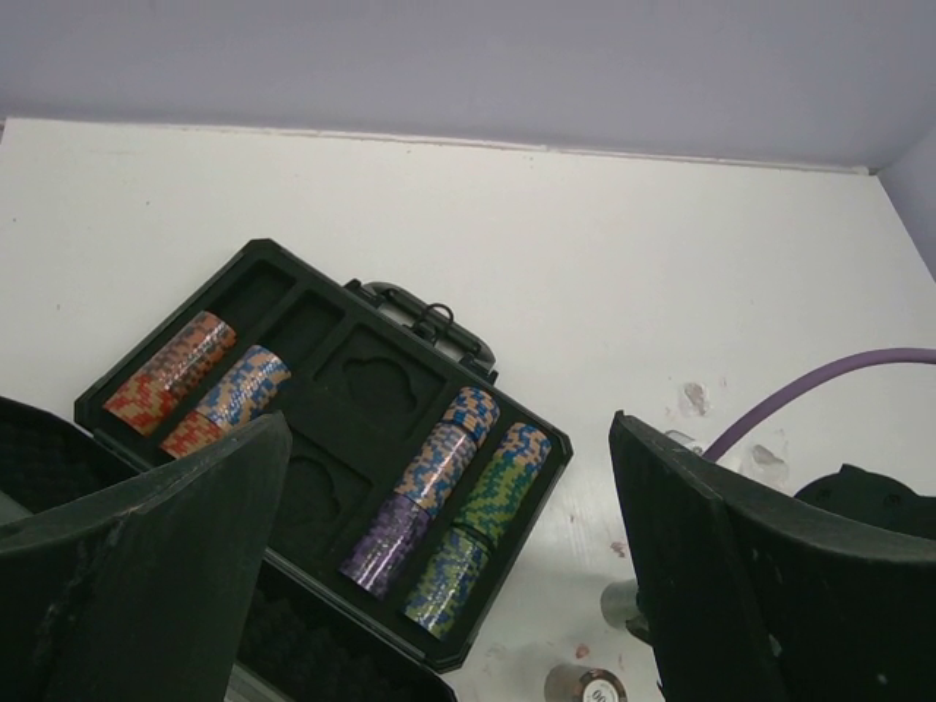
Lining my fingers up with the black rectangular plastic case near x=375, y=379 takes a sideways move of 7.6 cm to the left.
